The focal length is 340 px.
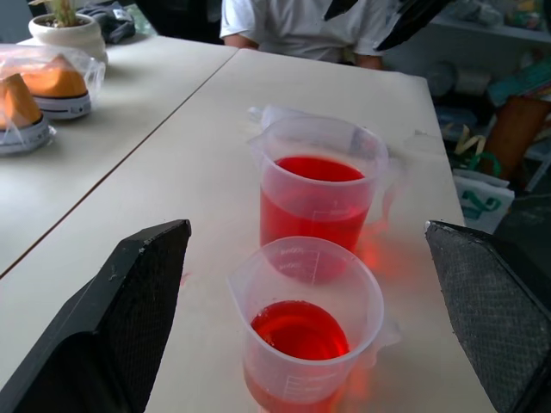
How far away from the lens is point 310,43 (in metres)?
0.98

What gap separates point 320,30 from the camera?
94.1 centimetres

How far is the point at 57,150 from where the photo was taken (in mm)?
378

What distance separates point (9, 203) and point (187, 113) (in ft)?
0.79

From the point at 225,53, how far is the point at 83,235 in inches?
20.48

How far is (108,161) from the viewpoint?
37.0 centimetres

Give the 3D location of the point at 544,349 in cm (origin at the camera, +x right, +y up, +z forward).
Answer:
(4.6, -2.4, 5.7)

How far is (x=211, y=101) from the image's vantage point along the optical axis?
1.655ft

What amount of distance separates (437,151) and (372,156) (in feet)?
0.79

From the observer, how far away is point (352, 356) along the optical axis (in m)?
0.14

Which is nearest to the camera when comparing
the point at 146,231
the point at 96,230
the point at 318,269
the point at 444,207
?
the point at 146,231

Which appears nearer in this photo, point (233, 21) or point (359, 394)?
point (359, 394)

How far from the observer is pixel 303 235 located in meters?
0.24

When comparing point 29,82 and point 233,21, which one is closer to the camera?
point 29,82

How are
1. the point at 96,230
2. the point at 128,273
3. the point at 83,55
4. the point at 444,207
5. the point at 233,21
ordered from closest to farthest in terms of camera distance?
the point at 128,273 < the point at 96,230 < the point at 444,207 < the point at 83,55 < the point at 233,21

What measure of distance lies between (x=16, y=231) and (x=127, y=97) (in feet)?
0.91

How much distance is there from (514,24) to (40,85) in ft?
5.13

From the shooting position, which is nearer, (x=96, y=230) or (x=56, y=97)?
(x=96, y=230)

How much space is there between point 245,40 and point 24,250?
0.81 m

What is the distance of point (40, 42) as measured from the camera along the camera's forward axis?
1.550ft

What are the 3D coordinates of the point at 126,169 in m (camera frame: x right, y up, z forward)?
(-0.158, 0.041, 0.361)

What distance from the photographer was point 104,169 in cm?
35.8

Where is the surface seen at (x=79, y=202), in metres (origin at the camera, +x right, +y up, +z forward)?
(-0.186, 0.005, 0.320)
